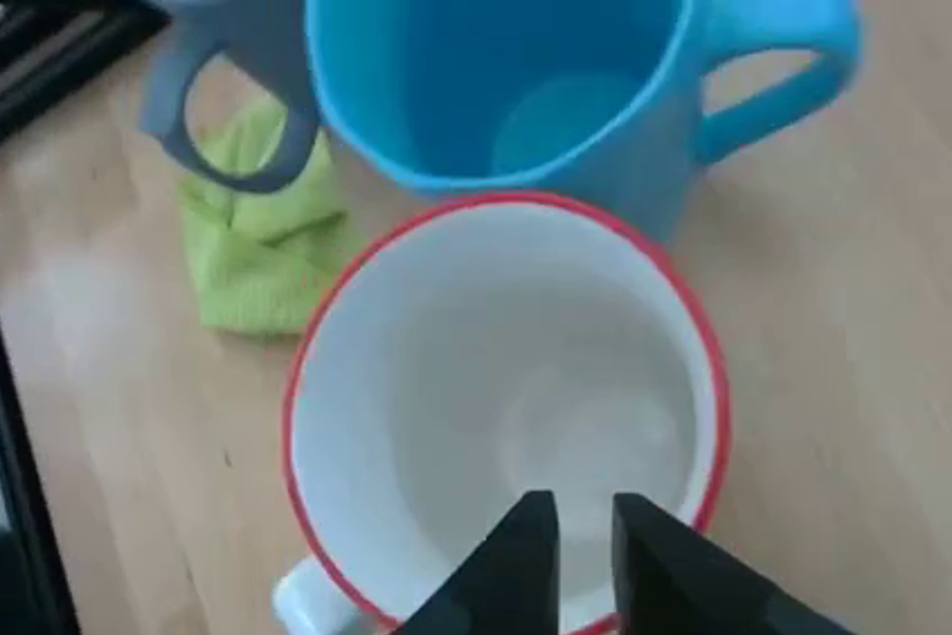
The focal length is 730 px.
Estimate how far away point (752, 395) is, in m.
0.358
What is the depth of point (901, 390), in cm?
33.9
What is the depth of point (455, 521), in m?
0.143
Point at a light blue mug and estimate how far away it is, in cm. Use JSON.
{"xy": [489, 93], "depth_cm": 22.8}
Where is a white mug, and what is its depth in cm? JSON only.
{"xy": [509, 361], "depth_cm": 14.5}
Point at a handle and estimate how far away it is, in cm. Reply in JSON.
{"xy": [194, 46], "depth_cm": 20.4}
